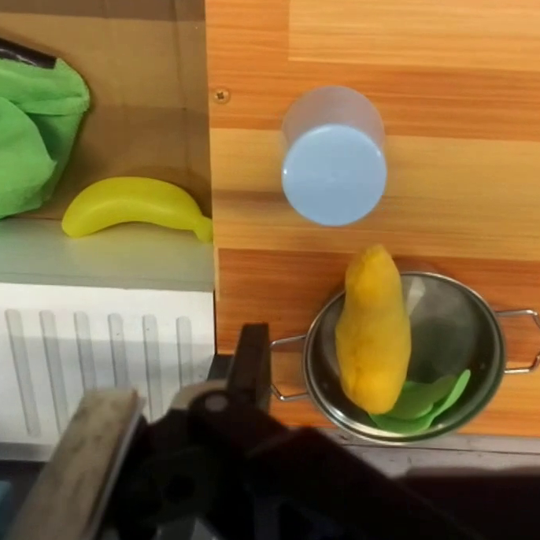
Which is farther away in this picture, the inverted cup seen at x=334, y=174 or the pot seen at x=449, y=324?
The pot
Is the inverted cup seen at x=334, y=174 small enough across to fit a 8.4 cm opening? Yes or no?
Yes
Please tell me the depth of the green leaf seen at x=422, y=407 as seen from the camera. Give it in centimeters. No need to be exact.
28 cm
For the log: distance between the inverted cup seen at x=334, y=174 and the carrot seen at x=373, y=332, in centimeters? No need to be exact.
7 cm
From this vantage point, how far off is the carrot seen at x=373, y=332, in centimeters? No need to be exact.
24 cm
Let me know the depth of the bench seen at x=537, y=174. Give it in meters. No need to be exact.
0.28 m
